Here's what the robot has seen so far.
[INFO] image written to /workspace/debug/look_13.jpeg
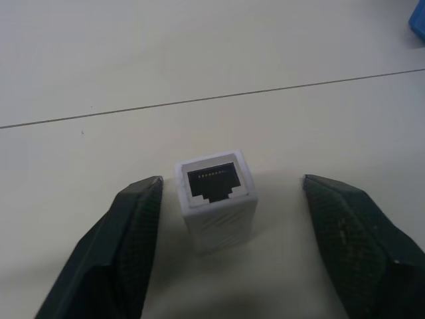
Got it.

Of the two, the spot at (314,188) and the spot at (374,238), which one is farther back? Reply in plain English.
Ranking the spot at (314,188) and the spot at (374,238) by depth, the farther comes out as the spot at (314,188).
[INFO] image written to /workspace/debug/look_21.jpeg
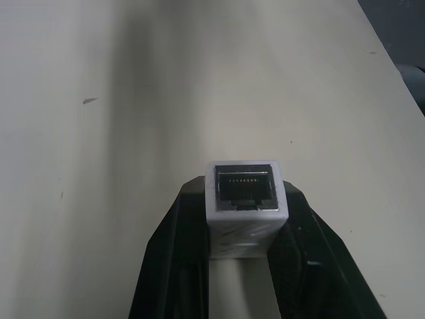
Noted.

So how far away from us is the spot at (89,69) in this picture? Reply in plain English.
The spot at (89,69) is at a depth of 133mm.
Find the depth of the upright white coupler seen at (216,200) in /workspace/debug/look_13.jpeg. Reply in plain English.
From where the picture was taken, the upright white coupler seen at (216,200) in /workspace/debug/look_13.jpeg is about 73mm away.
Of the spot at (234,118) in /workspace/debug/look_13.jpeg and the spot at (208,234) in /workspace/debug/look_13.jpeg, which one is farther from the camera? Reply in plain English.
Of the two, the spot at (208,234) in /workspace/debug/look_13.jpeg and the spot at (234,118) in /workspace/debug/look_13.jpeg, the farther is the spot at (234,118) in /workspace/debug/look_13.jpeg.
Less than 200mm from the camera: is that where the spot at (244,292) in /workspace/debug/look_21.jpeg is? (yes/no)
yes
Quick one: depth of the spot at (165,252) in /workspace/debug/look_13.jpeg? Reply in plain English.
The depth of the spot at (165,252) in /workspace/debug/look_13.jpeg is 89mm.
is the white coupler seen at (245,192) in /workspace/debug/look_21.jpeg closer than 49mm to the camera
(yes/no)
no
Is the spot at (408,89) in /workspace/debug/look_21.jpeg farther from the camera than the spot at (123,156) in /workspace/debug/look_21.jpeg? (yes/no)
yes
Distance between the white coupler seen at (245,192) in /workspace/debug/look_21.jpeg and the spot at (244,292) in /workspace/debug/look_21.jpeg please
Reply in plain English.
The vector from the white coupler seen at (245,192) in /workspace/debug/look_21.jpeg to the spot at (244,292) in /workspace/debug/look_21.jpeg has a length of 38mm.
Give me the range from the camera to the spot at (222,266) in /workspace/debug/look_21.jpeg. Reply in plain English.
From the lens, the spot at (222,266) in /workspace/debug/look_21.jpeg is about 87mm away.
